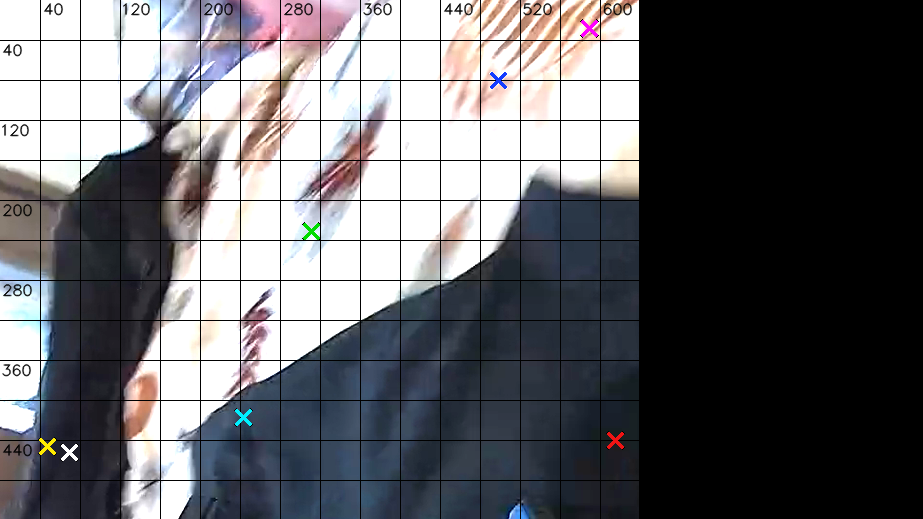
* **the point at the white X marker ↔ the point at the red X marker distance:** 25.6 inches
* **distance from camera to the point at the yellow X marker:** 25.1 inches
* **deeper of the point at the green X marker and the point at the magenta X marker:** The point at the green X marker
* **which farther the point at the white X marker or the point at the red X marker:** The point at the white X marker
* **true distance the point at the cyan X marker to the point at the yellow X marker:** 17.1 inches
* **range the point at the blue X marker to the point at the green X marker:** 7.5 inches
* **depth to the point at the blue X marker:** 12.2 inches
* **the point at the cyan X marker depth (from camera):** 13.2 inches
